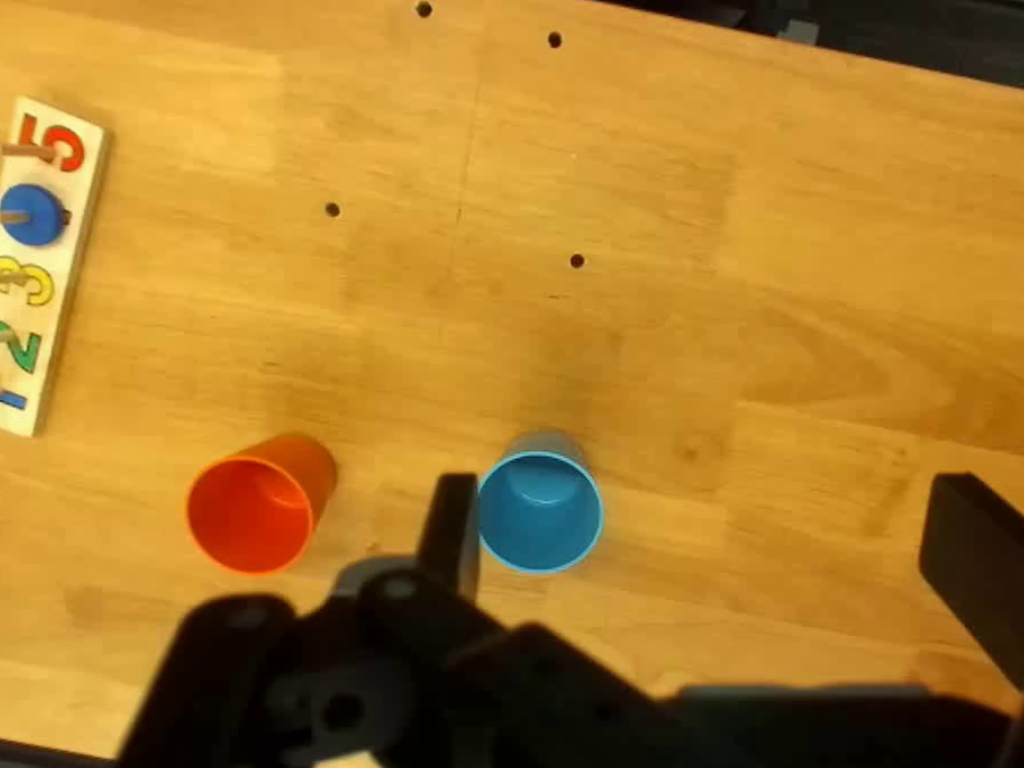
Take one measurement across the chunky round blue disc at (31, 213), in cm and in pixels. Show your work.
True size ~ 3.8 cm
Edge pixels: (31, 184), (31, 244)
Size in the image = 244 - 184 = 60 px
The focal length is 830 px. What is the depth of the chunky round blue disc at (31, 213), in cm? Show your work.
Depth = focal length * true size / size in the image = 830 * 3.8 / 60 = 52.6 cm
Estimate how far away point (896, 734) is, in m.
0.09
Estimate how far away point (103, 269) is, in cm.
55.4
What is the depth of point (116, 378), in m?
0.57
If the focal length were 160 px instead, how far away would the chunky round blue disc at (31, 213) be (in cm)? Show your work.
Depth = focal length * true size / size in the image = 160 * 3.8 / 60 = 10.1 cm
